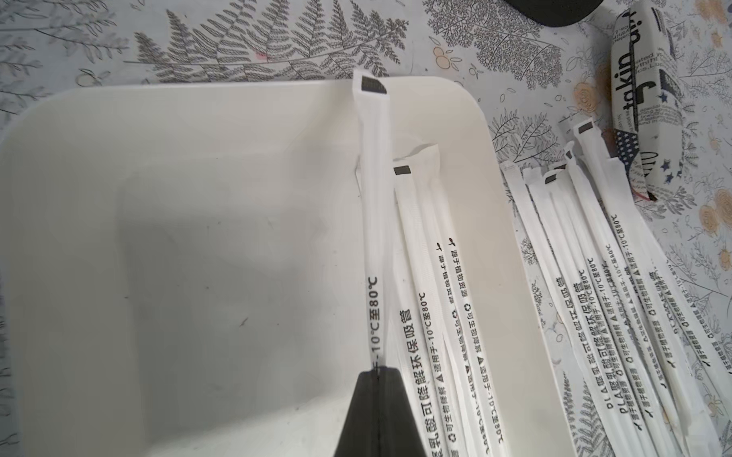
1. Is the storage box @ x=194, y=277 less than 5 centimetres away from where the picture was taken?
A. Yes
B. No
B. No
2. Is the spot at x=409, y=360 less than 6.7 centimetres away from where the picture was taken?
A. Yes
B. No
B. No
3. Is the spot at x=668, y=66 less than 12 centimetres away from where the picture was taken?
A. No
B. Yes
A. No
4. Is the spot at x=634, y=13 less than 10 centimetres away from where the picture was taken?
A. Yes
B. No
B. No
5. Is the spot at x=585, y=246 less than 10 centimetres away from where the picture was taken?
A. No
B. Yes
A. No
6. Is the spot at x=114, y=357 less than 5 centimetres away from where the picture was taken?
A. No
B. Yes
A. No
